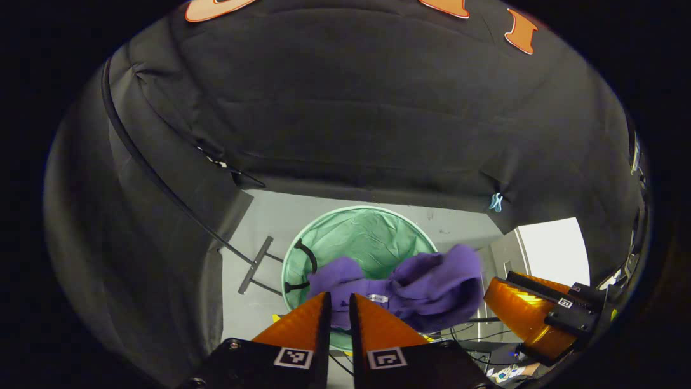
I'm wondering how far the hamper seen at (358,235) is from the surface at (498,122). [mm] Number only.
646
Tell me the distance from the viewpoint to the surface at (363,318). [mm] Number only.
102
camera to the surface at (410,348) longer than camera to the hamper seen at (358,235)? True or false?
False
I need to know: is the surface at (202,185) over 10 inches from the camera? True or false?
True
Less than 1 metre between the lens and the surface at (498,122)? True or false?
True
